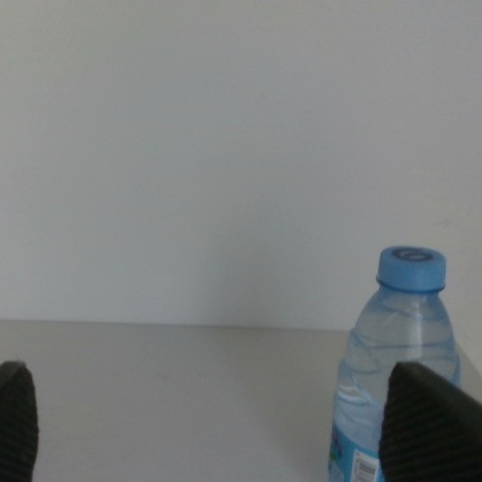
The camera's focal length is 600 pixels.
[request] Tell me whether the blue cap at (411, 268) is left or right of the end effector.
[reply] Right, judging by the image.
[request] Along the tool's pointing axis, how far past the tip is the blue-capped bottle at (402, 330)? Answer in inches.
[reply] Roughly 6.6 inches.
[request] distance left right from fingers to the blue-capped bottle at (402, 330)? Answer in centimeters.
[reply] My estimate is 10.2 centimeters to the right.
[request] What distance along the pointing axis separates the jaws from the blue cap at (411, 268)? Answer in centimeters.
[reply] Around 16.9 centimeters forward.
